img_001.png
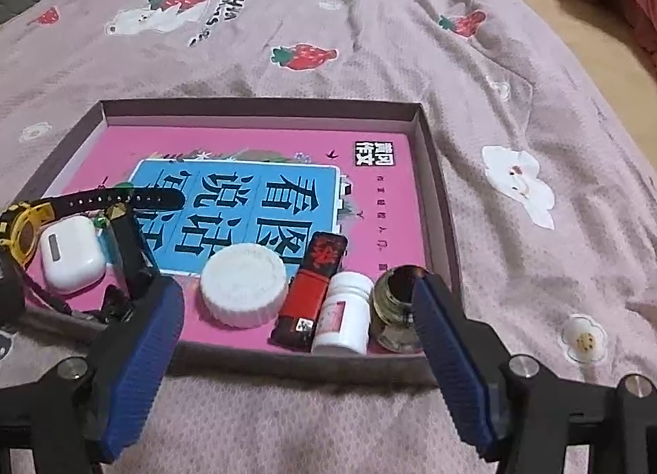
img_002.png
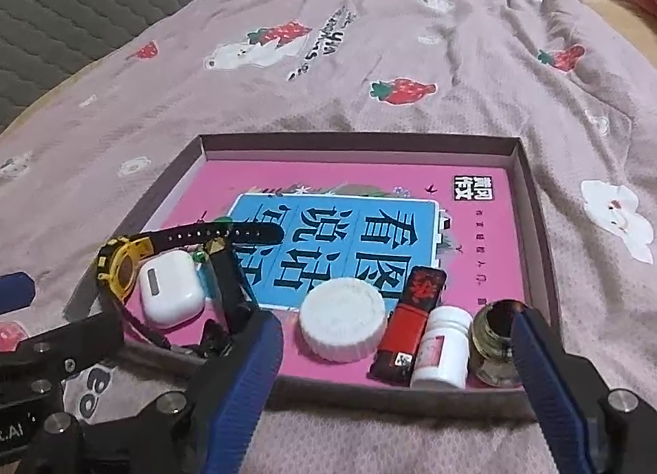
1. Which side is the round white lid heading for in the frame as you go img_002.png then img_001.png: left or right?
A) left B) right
A
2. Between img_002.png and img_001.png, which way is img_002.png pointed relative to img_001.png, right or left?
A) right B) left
B
